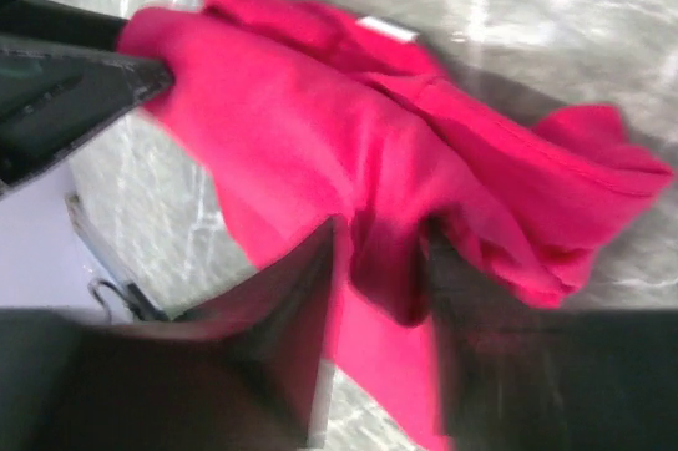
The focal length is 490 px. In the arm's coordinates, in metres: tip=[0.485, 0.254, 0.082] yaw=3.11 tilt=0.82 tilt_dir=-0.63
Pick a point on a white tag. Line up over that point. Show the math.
White tag: pixel (400, 34)
Going straight down, the gripper lands at: (380, 223)
Gap right in the image ≈ -0.037 m, after correcting for the viewing angle (in raw pixels, the point is right of the landing spot)
Gap up in the image ≈ 0.045 m
Image right, in the arm's axes = (cos(yaw), sin(yaw)) = (cos(3.11), sin(3.11)) = (-1.000, 0.032)
Image up, in the arm's axes = (-sin(yaw), cos(yaw)) = (-0.032, -1.000)
Move = gap right × image right + gap up × image up = -0.037 × (-1.000, 0.032) + 0.045 × (-0.032, -1.000) = (0.036, -0.046) m
Target = tip + move = (0.485, 0.254) + (0.036, -0.046) = (0.521, 0.208) m
Distance to move = √(0.036² + (-0.046)²) = 0.058 m
Lined up before the move (within 0.02 m)? 0.058 ≥ 0.02, so no
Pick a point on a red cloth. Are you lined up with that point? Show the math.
Red cloth: pixel (317, 116)
Going straight down, the gripper lands at: (380, 223)
Gap right in the image ≈ -0.032 m
Gap up in the image ≈ 0.025 m
Image right, in the arm's axes = (cos(yaw), sin(yaw)) = (cos(3.11), sin(3.11)) = (-1.000, 0.032)
Image up, in the arm's axes = (-sin(yaw), cos(yaw)) = (-0.032, -1.000)
Move = gap right × image right + gap up × image up = -0.032 × (-1.000, 0.032) + 0.025 × (-0.032, -1.000) = (0.031, -0.026) m
Target = tip + move = (0.485, 0.254) + (0.031, -0.026) = (0.516, 0.228) m
Distance to move = √(0.031² + (-0.026)²) = 0.040 m
Lined up (within 0.02 m)? 0.040 ≥ 0.02, so no
